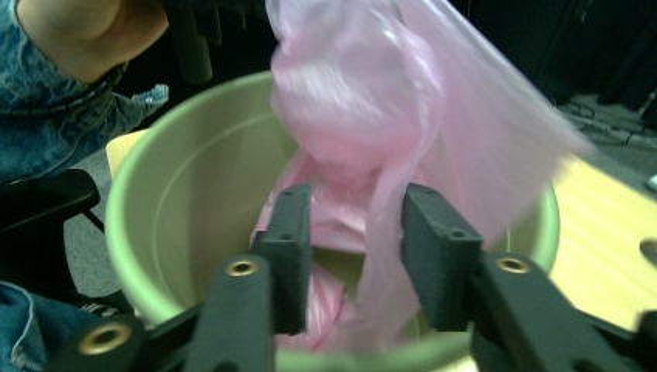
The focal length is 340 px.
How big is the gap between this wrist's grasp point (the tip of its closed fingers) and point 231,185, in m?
0.16

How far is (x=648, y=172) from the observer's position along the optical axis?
1.46 m

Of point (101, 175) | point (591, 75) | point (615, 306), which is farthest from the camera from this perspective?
point (591, 75)

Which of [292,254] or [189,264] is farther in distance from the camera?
[189,264]

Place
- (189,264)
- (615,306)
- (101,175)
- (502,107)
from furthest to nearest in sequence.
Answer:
1. (101,175)
2. (615,306)
3. (189,264)
4. (502,107)

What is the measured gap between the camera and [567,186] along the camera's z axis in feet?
1.48

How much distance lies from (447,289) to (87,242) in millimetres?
1407

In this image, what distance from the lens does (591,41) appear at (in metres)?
1.54

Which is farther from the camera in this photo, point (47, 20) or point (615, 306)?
point (615, 306)

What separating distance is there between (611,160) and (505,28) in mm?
773

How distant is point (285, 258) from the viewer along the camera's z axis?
7.4 cm

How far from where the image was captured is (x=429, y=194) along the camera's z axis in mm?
89

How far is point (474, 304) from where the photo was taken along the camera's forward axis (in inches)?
2.68

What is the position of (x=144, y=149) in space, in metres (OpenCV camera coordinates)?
(-0.099, -0.020, 0.182)

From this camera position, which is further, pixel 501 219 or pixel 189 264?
pixel 189 264

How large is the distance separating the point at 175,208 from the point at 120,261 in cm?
7.7

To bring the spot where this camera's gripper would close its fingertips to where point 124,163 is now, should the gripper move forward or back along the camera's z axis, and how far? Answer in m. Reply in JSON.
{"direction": "forward", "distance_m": 0.059}

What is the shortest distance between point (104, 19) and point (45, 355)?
265 mm

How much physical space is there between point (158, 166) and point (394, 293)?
0.15 meters

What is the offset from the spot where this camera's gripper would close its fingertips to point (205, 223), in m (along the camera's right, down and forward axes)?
(-0.094, 0.020, 0.121)

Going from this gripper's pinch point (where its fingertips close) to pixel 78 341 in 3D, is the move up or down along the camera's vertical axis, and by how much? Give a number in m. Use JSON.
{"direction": "down", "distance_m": 0.019}

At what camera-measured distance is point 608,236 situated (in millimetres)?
389

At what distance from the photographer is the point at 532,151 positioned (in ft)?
0.31

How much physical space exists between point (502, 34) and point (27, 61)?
5.435 feet

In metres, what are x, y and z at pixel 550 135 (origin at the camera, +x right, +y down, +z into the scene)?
(0.061, -0.014, 0.091)

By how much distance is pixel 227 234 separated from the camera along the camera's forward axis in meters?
0.25

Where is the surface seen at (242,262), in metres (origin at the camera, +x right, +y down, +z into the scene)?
(-0.018, 0.016, 0.070)
